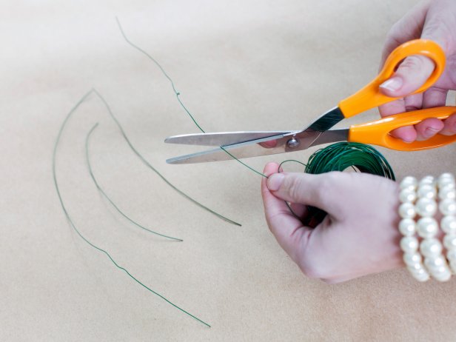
- the orange scissor handle @ (388, 71) to the scissors blade @ (264, 148) dist: 0.096 m.
- the pearl bracelet @ (428, 226) maximum length: 0.056 m.
- longest side of the scissors blade @ (264, 148): 0.123 m.
- the spool of green wire @ (344, 163) length: 0.069 m.
